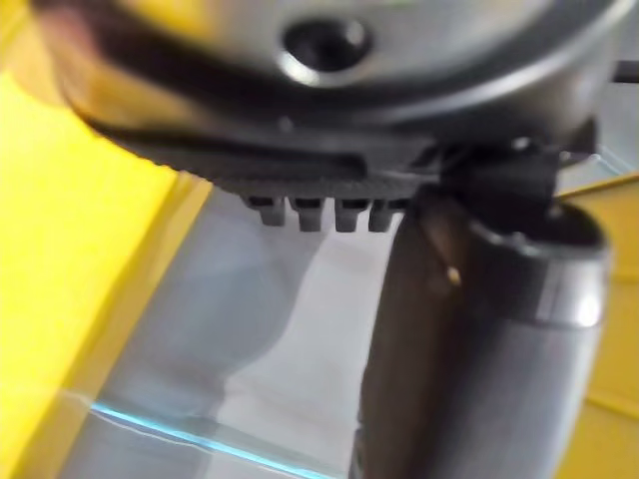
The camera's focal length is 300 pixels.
1. how far is it the spot at pixel (396, 457) to the spot at pixel (334, 102)
Use metres. Just the number.
0.069
2. Estimate the camera's range to the spot at pixel (457, 313). Use metres. Just the number.
0.048
3. Ranking the spot at pixel (78, 135) and the spot at pixel (334, 102) by distance from the camera, which comes out farther?
spot at pixel (78, 135)
4. Measure the spot at pixel (516, 214) to the spot at pixel (457, 313), straight line. Use metres. Just the number.
0.019
